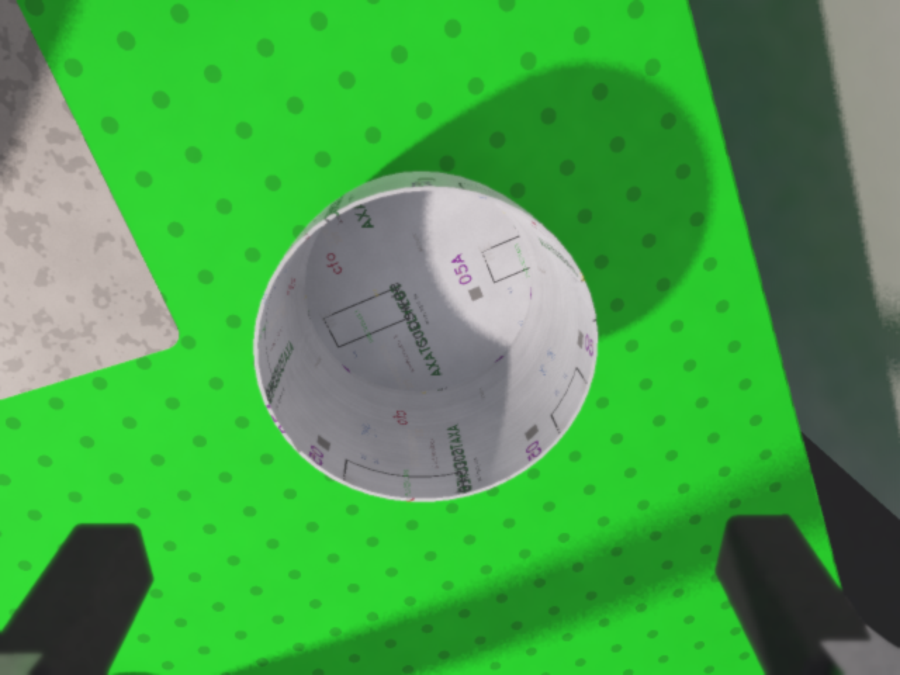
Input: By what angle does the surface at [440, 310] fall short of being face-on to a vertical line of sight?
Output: About 0 deg
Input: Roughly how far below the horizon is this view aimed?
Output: About 67 deg
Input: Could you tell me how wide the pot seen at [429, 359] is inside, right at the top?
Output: About 4.8 in
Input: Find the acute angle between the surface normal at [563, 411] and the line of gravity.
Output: About 89 deg
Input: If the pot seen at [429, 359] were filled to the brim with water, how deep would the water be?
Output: About 3.1 in
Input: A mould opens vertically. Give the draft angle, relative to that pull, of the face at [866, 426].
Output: About 0 deg
